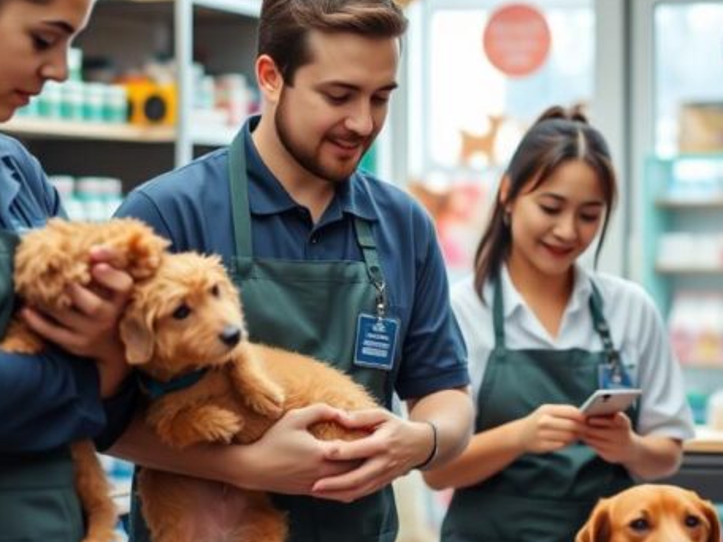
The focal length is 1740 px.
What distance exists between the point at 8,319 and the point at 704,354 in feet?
19.5

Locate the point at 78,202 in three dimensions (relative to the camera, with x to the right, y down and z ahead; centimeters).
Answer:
(-81, -20, 505)

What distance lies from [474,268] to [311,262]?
112 centimetres

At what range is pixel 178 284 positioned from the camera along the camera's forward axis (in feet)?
6.54

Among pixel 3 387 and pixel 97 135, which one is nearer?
pixel 3 387

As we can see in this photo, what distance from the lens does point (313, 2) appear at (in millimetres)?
2408

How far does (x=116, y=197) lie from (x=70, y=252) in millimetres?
3341

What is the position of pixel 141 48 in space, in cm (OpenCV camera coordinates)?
(-73, -74, 588)

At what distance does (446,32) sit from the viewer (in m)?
7.83

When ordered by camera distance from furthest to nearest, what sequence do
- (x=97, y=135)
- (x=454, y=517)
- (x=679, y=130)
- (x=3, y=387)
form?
(x=679, y=130) > (x=97, y=135) > (x=454, y=517) > (x=3, y=387)

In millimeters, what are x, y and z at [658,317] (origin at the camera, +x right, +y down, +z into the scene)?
(602, 95, 3507)

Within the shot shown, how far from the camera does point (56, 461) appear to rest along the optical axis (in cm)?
194

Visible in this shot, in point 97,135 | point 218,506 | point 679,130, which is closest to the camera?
point 218,506

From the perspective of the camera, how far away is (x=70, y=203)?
494 cm

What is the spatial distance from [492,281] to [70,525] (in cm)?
162

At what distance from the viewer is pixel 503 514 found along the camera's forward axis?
323 centimetres

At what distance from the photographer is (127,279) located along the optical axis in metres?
1.93

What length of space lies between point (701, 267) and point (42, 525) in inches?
237

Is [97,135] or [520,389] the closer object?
[520,389]

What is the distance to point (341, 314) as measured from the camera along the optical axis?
2428mm

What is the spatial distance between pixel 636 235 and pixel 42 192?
562cm

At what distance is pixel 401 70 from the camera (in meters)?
7.66

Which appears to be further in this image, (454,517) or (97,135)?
(97,135)
